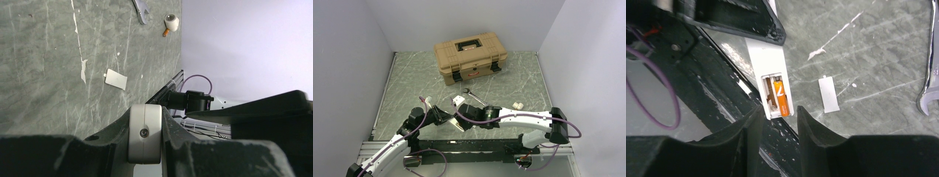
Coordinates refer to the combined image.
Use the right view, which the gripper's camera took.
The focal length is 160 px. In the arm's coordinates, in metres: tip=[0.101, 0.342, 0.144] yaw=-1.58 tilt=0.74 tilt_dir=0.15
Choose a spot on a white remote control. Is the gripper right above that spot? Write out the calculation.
White remote control: at (768, 59)
Going straight down, the gripper lands at: (785, 99)
Gap right in the image ≈ -0.015 m
Gap up in the image ≈ 0.045 m
Image right, in the arm's axes = (cos(yaw), sin(yaw)) = (cos(-1.58), sin(-1.58)) = (-0.009, -1.000)
Image up, in the arm's axes = (-sin(yaw), cos(yaw)) = (1.000, -0.009)
Move = gap right * image right + gap up * image up = -0.015 * (-0.009, -1.000) + 0.045 * (1.000, -0.009) = (0.045, 0.015) m
Target = tip + move = (0.101, 0.342) + (0.045, 0.015) = (0.146, 0.357) m
Distance to move = sqrt(0.045^2 + 0.015^2) = 0.047 m
Lined up (within 0.02 m)? 0.047 >= 0.02, so no
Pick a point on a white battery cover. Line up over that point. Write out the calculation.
White battery cover: at (828, 94)
Going straight down, the gripper lands at: (785, 99)
Gap right in the image ≈ 0.061 m
Gap up in the image ≈ -0.011 m (measured in the arm's xy plane; from this camera angle, the point appears above the landing spot)
Image right, in the arm's axes = (cos(yaw), sin(yaw)) = (cos(-1.58), sin(-1.58)) = (-0.009, -1.000)
Image up, in the arm's axes = (-sin(yaw), cos(yaw)) = (1.000, -0.009)
Move = gap right * image right + gap up * image up = 0.061 * (-0.009, -1.000) + (-0.011) * (1.000, -0.009) = (-0.012, -0.061) m
Target = tip + move = (0.101, 0.342) + (-0.012, -0.061) = (0.089, 0.281) m
Distance to move = sqrt((-0.012)^2 + (-0.061)^2) = 0.062 m
Lined up to begin with (within 0.02 m)? 0.062 >= 0.02, so no
